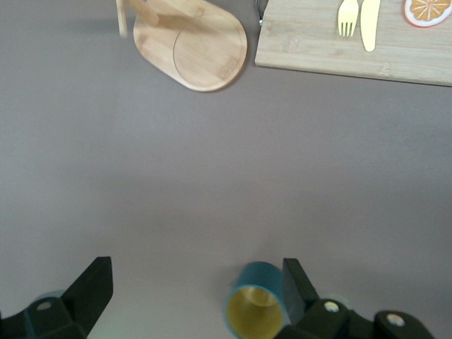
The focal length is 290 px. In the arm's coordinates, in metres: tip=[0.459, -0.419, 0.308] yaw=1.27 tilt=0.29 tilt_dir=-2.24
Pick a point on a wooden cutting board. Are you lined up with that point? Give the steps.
Wooden cutting board: pixel (299, 39)
Where the gripper would land: (262, 205)
Error right in the image ~ 0.065 m
Error up in the image ~ 0.253 m
Image right, in the arm's axes = (cos(yaw), sin(yaw)) = (cos(1.27), sin(1.27)) = (0.296, 0.955)
Image up, in the arm's axes = (-sin(yaw), cos(yaw)) = (-0.955, 0.296)
Move = error right * image right + error up * image up = 0.065 * (0.296, 0.955) + 0.253 * (-0.955, 0.296) = (-0.222, 0.137) m
Goal = tip + move = (0.459, -0.419) + (-0.222, 0.137) = (0.237, -0.282) m
Length of the move = sqrt((-0.222)**2 + 0.137**2) = 0.261 m
Lined up (within 0.02 m)? 0.261 >= 0.02, so no
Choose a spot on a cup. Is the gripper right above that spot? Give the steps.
Cup: pixel (255, 311)
Where the gripper would land: (262, 205)
Error right in the image ~ -0.012 m
Error up in the image ~ -0.164 m
Image right, in the arm's axes = (cos(yaw), sin(yaw)) = (cos(1.27), sin(1.27)) = (0.296, 0.955)
Image up, in the arm's axes = (-sin(yaw), cos(yaw)) = (-0.955, 0.296)
Move = error right * image right + error up * image up = -0.012 * (0.296, 0.955) + (-0.164) * (-0.955, 0.296) = (0.153, -0.060) m
Goal = tip + move = (0.459, -0.419) + (0.153, -0.060) = (0.612, -0.479) m
Length of the move = sqrt(0.153**2 + (-0.060)**2) = 0.164 m
Lined up (within 0.02 m)? 0.164 >= 0.02, so no
